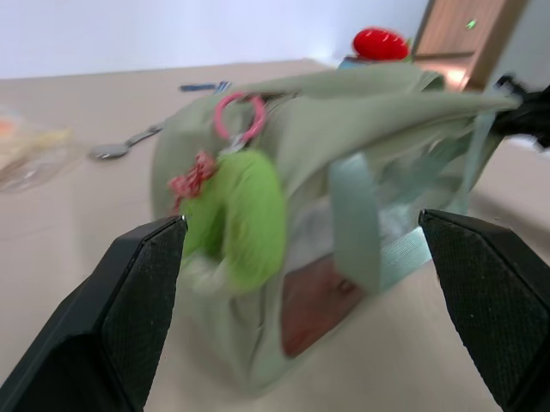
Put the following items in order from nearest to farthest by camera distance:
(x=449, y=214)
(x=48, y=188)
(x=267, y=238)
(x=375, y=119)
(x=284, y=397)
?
(x=449, y=214) < (x=267, y=238) < (x=375, y=119) < (x=284, y=397) < (x=48, y=188)

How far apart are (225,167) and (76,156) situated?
30.6 cm

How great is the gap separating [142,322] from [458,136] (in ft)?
0.704

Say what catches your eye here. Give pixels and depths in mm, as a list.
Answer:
- keychain (235,220): 118 mm

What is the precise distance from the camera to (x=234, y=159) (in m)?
0.124

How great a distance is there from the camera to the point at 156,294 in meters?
0.077

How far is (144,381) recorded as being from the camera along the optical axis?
0.069 meters

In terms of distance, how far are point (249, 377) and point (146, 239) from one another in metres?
0.129

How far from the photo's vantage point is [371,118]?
158 millimetres

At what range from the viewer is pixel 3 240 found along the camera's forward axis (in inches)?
10.14

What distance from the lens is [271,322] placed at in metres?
0.160

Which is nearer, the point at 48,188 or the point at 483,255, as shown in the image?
the point at 483,255

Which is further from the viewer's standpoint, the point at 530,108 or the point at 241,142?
the point at 530,108

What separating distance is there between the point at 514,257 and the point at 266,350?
13.1 cm

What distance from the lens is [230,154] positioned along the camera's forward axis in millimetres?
130

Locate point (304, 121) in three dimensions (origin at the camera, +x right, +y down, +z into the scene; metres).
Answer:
(0.013, -0.037, 0.150)

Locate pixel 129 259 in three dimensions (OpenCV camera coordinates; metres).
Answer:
(-0.030, 0.011, 0.070)

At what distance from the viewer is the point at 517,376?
2.49 inches
